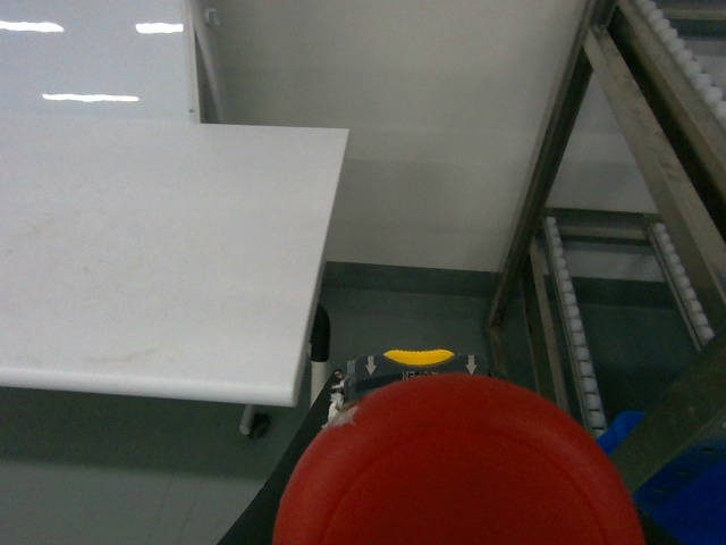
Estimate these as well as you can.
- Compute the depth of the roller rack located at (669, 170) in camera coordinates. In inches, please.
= 21.4
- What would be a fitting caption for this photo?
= A red rounded object in front of a white table and a metal roller rack.
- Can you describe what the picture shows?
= A red rounded object fills the bottom of the view, with a dark device with a yellow part behind it, a white table on the left, a metal rack with white rollers and something blue on the right, and a grey-green floor against a pale wall.
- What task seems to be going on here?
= No clear task can be made out, though the camera seems to be moving or waiting near a work table and a rack.
